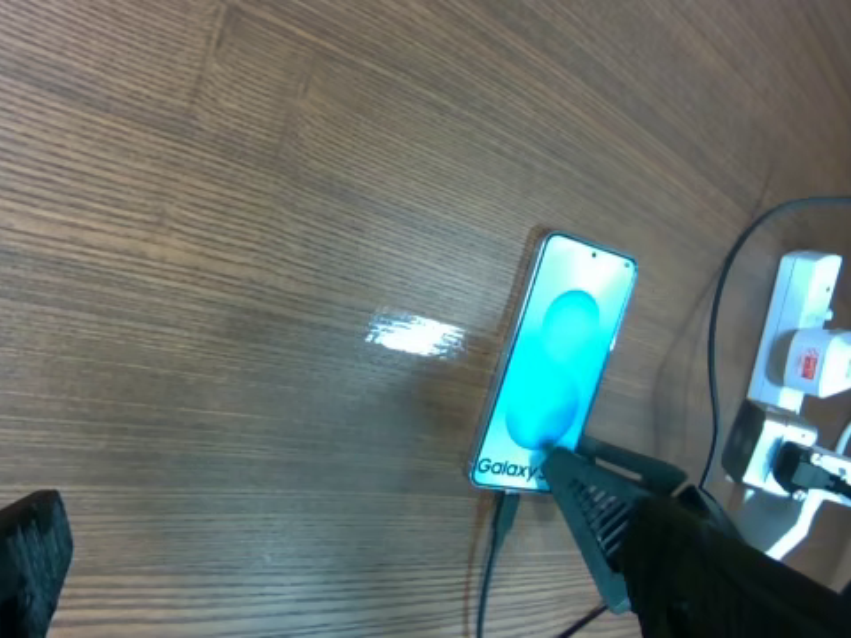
**Question:** Where does the phone at column 580, row 280 sit, left or right, with respect to the gripper?
**Answer:** Right

**Question:** remaining end effector advance to the phone at column 580, row 280?
**Answer:** 0.225 metres

